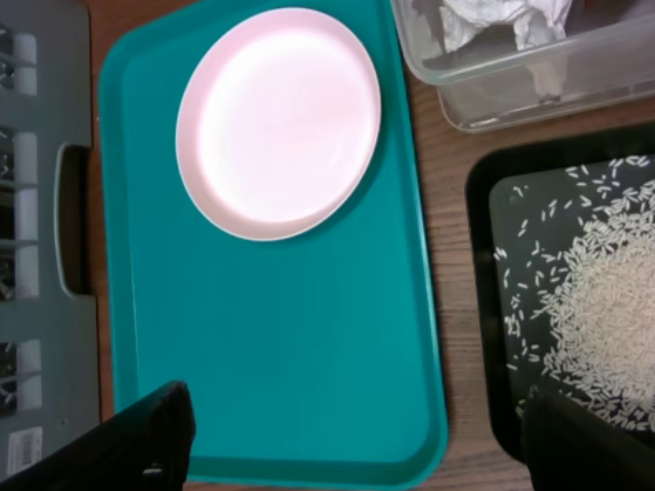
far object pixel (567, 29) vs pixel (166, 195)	pixel (166, 195)
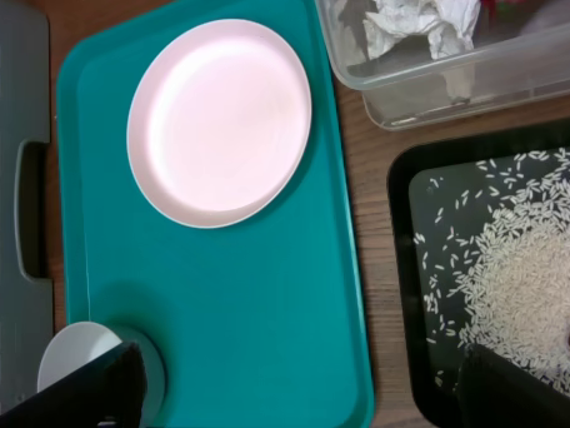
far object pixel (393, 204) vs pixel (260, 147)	pixel (260, 147)
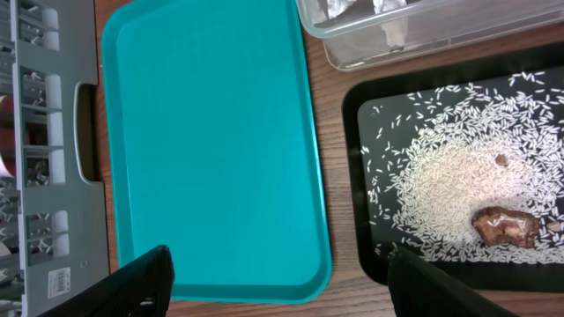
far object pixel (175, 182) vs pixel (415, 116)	pixel (175, 182)
